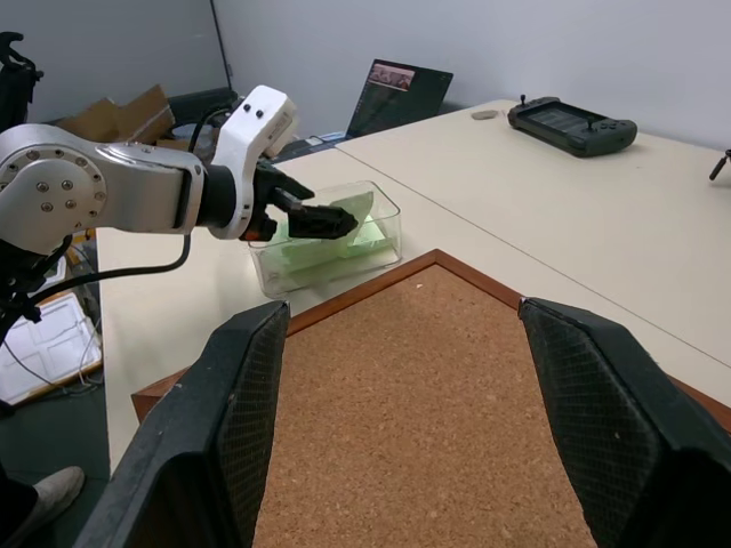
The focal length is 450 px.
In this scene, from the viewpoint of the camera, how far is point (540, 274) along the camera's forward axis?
41.3 centimetres

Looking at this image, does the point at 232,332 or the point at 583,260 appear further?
the point at 583,260

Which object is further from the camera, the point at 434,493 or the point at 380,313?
the point at 380,313

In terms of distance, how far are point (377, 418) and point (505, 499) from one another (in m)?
0.09

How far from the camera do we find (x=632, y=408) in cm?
6.1

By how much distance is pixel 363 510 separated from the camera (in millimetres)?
234

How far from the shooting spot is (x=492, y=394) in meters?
0.29

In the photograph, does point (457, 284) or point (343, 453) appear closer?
point (343, 453)

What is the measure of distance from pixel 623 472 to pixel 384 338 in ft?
0.93

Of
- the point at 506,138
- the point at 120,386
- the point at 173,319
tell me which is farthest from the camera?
the point at 506,138

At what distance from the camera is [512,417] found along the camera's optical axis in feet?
0.90

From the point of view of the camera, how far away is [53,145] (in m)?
0.25

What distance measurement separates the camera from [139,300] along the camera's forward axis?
449 mm

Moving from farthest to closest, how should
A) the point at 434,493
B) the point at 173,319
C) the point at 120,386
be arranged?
1. the point at 173,319
2. the point at 120,386
3. the point at 434,493

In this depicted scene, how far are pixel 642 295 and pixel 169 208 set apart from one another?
381mm

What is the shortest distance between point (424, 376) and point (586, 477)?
0.778 ft

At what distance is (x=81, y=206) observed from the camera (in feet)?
0.89

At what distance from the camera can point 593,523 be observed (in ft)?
0.23

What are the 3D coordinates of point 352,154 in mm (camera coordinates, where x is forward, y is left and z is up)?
(746, 12, 199)

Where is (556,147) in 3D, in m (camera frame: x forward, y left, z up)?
(0.667, -0.294, 0.189)

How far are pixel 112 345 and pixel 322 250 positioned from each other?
0.21 m

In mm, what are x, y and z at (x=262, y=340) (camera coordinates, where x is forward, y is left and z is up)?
(79, 17, -12)
